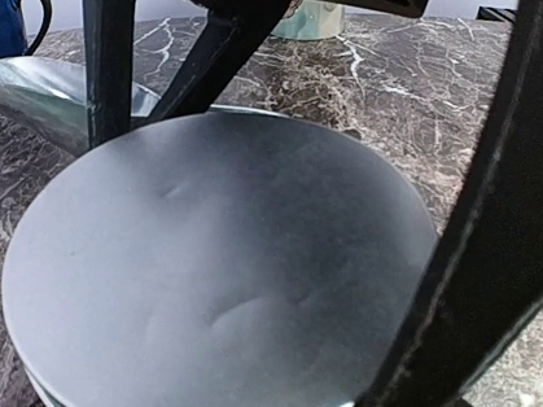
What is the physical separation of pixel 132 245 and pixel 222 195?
2.0cm

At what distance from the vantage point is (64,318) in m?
0.064

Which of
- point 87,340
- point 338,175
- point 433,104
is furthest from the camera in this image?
point 433,104

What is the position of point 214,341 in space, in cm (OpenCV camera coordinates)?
(-0.8, 2.0, 6.2)

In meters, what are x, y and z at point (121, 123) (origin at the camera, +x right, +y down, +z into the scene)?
(-0.039, -0.021, 0.110)

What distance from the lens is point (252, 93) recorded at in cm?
29.0

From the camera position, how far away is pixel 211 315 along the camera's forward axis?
65 mm

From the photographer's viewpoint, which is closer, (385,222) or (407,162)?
(385,222)

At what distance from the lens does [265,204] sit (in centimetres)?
8.2

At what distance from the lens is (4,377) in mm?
122

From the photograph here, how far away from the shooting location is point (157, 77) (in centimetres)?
32.3

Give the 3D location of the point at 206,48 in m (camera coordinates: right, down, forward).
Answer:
(-0.019, -0.046, 0.127)

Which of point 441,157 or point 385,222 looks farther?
point 441,157

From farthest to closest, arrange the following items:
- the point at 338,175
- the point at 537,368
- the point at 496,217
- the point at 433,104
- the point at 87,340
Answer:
the point at 433,104
the point at 537,368
the point at 338,175
the point at 87,340
the point at 496,217

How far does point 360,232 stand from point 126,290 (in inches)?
1.61

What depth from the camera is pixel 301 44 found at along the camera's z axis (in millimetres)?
376

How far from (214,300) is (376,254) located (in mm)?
28

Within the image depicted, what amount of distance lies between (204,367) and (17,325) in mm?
32

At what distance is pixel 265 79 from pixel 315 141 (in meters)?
0.226

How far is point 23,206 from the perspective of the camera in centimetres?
19.6

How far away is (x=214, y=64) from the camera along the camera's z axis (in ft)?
0.406

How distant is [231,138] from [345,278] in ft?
0.141

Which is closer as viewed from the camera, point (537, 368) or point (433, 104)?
point (537, 368)
